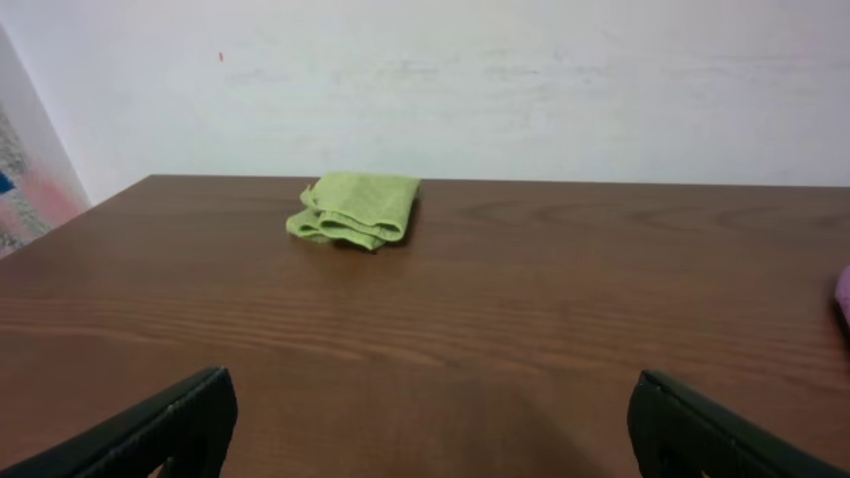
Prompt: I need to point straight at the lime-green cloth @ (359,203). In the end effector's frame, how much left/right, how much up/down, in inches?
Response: It's 3.0 in left and 4.1 in down in the gripper's frame.

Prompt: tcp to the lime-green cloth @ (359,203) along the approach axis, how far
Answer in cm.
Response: 38.0 cm.

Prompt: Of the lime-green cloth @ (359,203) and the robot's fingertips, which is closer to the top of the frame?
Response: The lime-green cloth @ (359,203) is closer to the top edge than the robot's fingertips.

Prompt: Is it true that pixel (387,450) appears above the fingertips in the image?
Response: No.

